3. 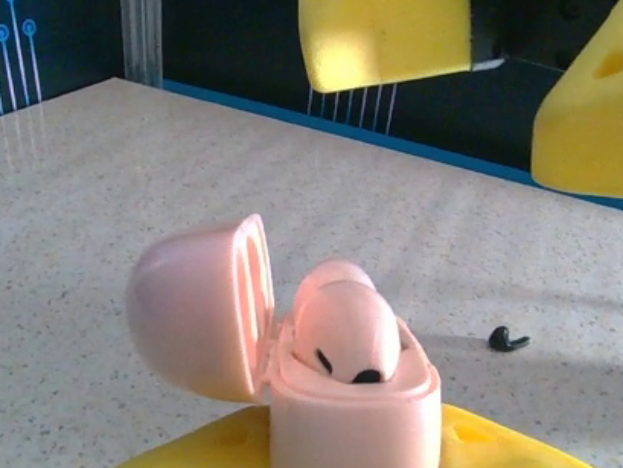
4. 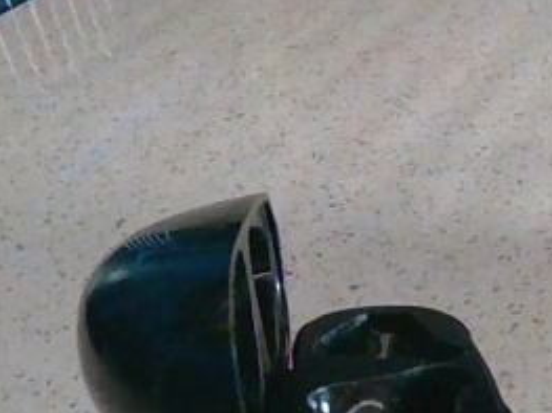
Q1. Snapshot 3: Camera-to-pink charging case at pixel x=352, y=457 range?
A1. 2.4 inches

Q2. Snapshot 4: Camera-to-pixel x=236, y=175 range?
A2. 16.5 inches

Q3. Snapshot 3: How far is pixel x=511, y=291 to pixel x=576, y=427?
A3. 5.3 inches

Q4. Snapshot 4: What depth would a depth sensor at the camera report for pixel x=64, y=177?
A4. 17.7 inches

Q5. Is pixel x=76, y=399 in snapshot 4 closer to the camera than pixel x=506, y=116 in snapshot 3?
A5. yes

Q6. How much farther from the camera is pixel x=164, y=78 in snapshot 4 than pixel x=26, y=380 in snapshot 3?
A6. 6.8 inches

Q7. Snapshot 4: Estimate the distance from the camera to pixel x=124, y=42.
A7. 22.7 inches

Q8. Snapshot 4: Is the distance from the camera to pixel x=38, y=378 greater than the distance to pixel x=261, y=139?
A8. no

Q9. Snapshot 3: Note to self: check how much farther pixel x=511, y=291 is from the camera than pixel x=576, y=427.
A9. 4.5 inches

